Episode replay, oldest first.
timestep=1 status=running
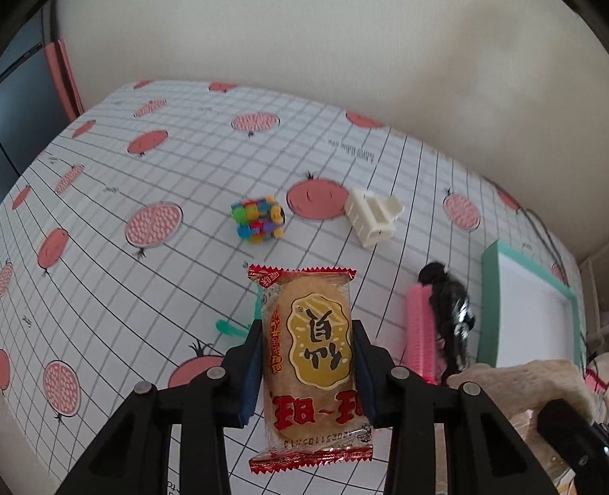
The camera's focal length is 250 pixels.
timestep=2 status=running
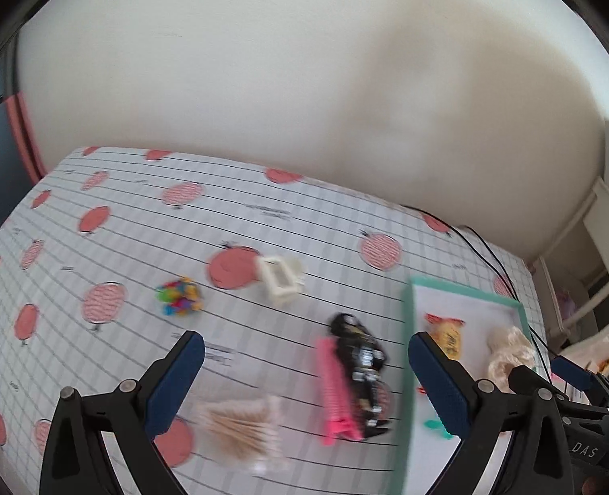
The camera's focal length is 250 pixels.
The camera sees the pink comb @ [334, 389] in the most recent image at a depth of 7.6 in.
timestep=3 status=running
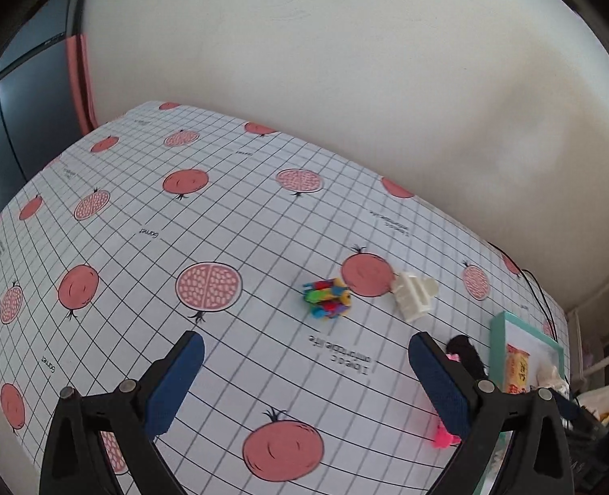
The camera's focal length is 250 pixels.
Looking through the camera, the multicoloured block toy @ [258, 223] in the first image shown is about 8.0 in away.
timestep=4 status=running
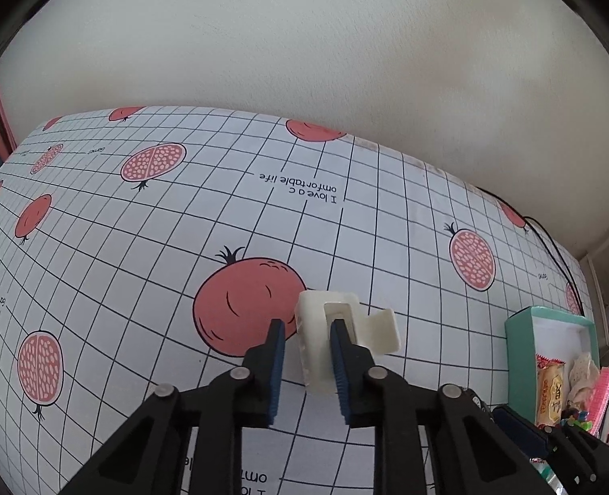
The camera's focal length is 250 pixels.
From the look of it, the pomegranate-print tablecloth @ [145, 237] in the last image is 6.2 in from the camera.
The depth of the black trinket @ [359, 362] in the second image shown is 7.7 in.
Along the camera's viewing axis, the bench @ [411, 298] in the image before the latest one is 9.7 in out.
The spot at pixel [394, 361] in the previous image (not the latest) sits 9.0 in from the camera.
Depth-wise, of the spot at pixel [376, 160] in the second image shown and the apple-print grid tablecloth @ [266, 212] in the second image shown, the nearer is the apple-print grid tablecloth @ [266, 212] in the second image shown.
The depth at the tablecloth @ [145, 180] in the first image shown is 10.4 in.
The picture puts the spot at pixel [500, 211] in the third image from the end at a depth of 16.4 in.
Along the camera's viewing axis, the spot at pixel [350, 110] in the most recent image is 11.9 in out.
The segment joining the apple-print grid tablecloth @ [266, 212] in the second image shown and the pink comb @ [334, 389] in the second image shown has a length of 10.2 in.
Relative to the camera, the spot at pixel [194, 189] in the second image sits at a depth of 14.8 in.
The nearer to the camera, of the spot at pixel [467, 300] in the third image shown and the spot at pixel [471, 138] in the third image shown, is the spot at pixel [467, 300] in the third image shown.
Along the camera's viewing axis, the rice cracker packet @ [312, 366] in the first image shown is 3.6 in out.
